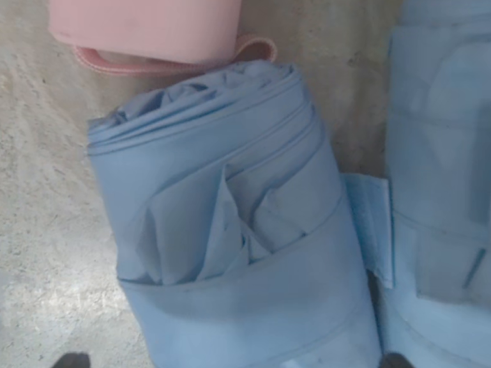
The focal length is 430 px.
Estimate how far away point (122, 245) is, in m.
0.119
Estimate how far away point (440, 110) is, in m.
0.105
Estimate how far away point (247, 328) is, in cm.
11.7
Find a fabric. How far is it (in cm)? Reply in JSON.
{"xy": [215, 165], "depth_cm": 11.1}
